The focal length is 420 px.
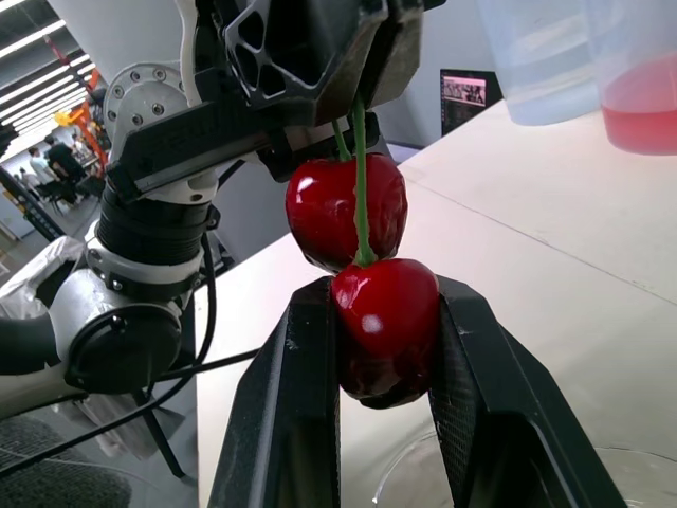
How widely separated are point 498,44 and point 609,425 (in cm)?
55.4

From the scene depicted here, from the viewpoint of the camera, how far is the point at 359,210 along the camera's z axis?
0.270ft

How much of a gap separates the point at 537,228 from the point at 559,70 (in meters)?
0.282

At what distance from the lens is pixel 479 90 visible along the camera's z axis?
0.946 meters

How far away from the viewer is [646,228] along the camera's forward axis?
1.179 ft

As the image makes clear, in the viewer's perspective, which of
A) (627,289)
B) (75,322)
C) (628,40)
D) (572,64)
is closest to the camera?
(75,322)

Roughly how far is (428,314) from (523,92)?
25.83 inches

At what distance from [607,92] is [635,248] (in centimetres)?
22.5

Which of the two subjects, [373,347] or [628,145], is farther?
[628,145]

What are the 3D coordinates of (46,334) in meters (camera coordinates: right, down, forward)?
(-0.169, 0.047, 0.241)

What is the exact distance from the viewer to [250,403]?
6.1 centimetres

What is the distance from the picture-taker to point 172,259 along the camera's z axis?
24.1 centimetres

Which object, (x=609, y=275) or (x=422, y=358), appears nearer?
(x=422, y=358)

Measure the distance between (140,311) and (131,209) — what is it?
0.060 metres

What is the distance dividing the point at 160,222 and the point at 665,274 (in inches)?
14.24

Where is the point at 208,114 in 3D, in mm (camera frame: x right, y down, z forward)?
(-51, -56, 166)

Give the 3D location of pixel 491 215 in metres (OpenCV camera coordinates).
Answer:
(0.182, -0.045, 0.484)

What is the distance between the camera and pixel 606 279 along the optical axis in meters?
0.335

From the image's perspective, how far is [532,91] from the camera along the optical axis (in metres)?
0.603

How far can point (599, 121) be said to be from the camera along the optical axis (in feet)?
1.784

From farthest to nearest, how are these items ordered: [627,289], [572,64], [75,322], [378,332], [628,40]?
[572,64] → [628,40] → [627,289] → [75,322] → [378,332]

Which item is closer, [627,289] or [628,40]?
[627,289]

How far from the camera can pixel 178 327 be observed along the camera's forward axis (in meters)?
0.262
